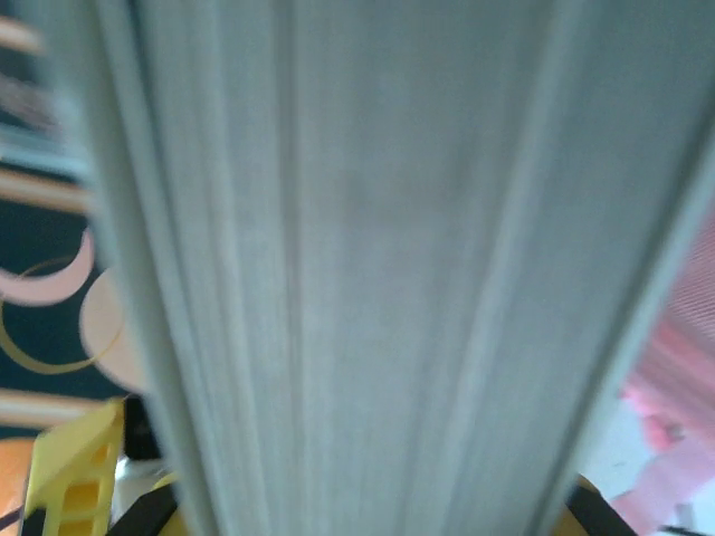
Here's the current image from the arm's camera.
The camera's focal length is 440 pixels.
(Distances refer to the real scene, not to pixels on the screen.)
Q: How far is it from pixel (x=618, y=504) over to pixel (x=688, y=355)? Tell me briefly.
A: approx 0.133 m
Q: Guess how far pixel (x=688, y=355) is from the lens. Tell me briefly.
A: 0.215 m or so.
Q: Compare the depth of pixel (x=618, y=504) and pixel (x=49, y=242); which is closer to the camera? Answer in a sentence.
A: Pixel (x=618, y=504) is closer to the camera.
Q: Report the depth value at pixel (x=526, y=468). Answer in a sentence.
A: It's 0.055 m away.
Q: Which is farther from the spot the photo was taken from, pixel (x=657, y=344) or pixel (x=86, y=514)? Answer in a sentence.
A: Pixel (x=657, y=344) sits farther back.
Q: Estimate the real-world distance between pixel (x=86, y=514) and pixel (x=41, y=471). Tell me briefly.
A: Roughly 0.021 m in a straight line.
